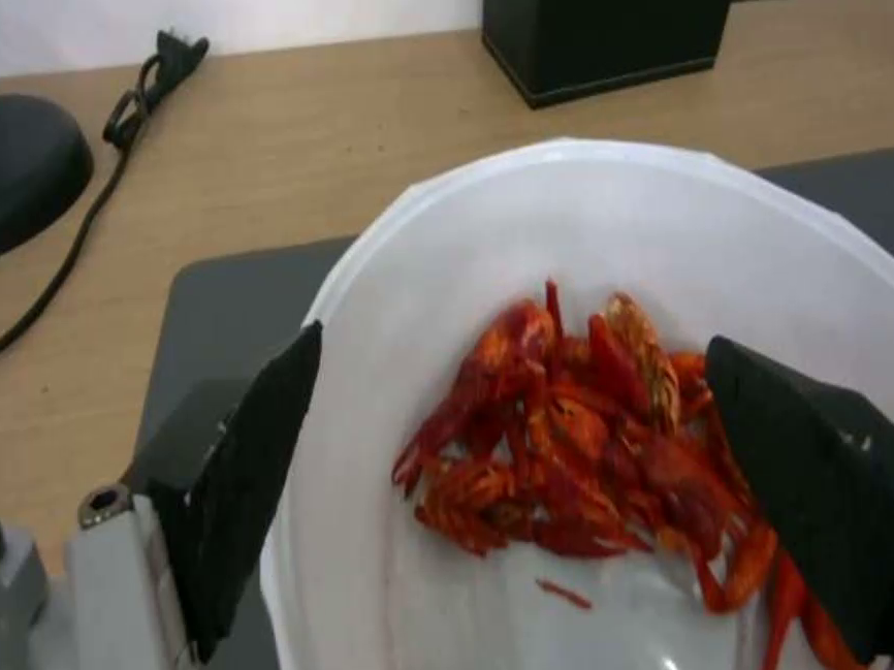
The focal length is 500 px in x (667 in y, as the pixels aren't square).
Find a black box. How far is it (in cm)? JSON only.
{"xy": [568, 38], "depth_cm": 42.2}
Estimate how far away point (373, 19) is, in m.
0.527
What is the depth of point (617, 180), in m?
0.225
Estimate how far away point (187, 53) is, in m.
0.475
